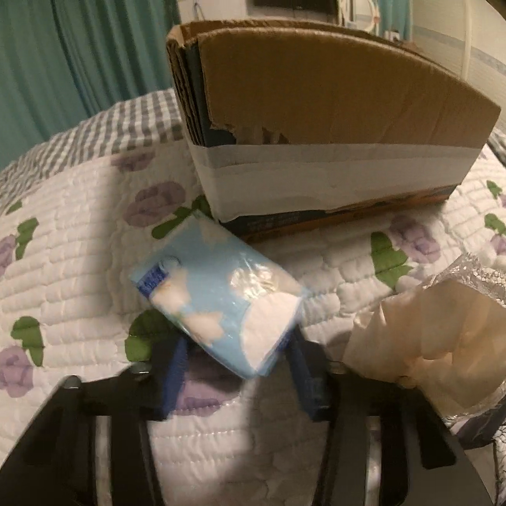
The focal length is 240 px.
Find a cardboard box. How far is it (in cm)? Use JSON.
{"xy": [311, 123], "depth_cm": 7.2}
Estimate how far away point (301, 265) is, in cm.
13.1
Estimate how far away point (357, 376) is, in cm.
7.2
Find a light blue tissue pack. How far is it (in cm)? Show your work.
Location: (238, 304)
Opposite edges: (164, 245), (284, 343)
Apparent span = √((284 − 164)² + (343 − 245)²) = 155 px
Real span ≈ 7.0 cm
Depth = focal length × real span / apparent span = 240 × 7.0 / 155 = 10.8 cm
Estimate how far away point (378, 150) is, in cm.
8.5
